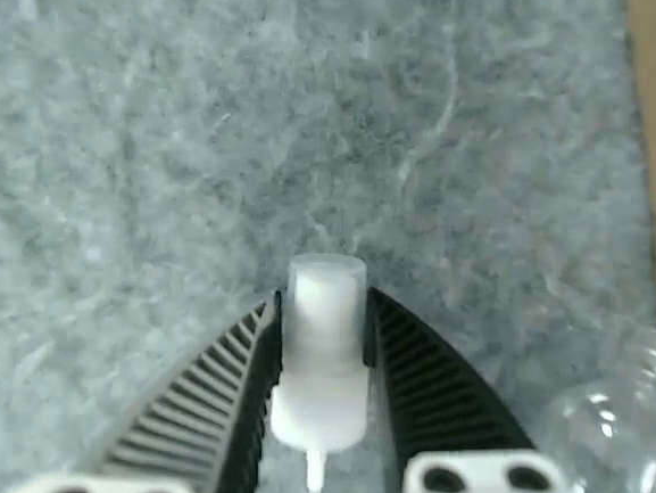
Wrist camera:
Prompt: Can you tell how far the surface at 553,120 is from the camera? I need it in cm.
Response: 12.0

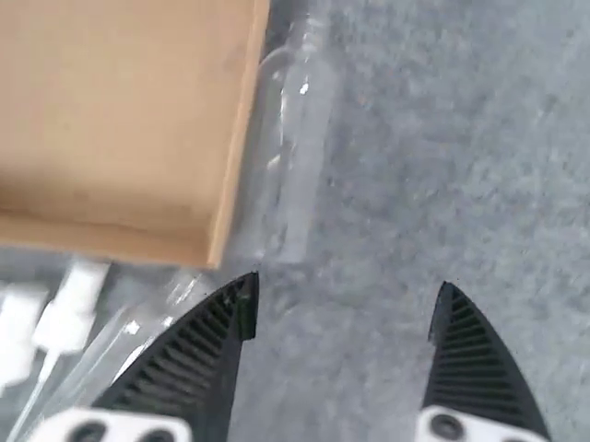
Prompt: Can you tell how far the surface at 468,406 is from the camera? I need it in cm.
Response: 8.2

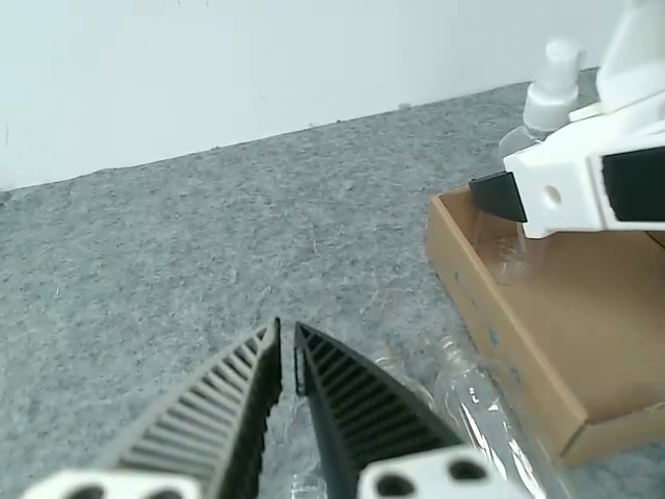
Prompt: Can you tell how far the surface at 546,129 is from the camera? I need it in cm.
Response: 25.9

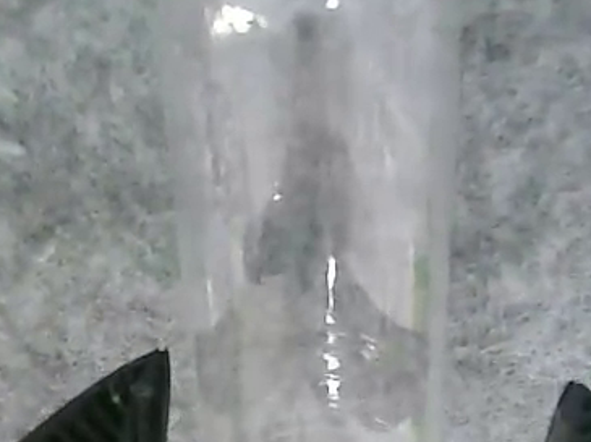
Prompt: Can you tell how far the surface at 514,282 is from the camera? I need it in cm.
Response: 14.6

